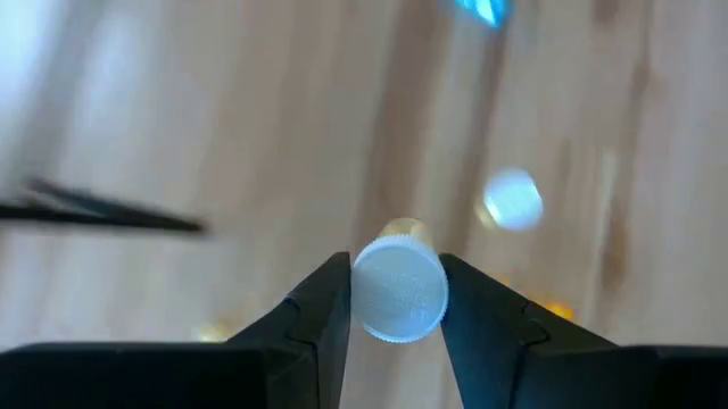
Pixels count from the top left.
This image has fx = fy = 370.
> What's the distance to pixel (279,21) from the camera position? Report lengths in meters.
0.305
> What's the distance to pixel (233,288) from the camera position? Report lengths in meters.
0.279
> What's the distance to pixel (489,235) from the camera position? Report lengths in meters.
0.262
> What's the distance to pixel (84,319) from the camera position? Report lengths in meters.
0.291
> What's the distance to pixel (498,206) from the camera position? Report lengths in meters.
0.264
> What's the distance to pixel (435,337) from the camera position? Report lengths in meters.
0.258
